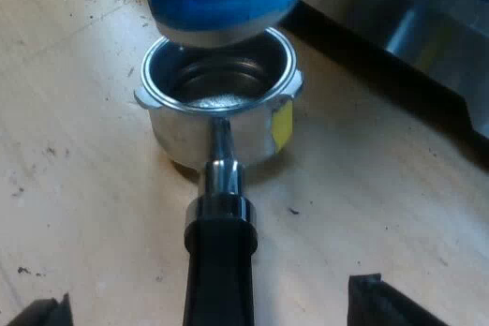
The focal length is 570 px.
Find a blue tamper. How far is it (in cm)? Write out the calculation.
Location: (222, 1)
Endpoints: (150, 7), (292, 7)
Span in the image = 292 − 150 = 142 px
Real span ≈ 4.4 cm
Distance = focal length × real span ÷ span in the image = 570 × 4.4 ÷ 142 = 17.7 cm
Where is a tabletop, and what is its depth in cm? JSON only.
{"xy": [2, 108], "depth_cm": 25.9}
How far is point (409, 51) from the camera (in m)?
0.237
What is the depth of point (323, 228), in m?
0.223
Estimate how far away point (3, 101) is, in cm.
26.1
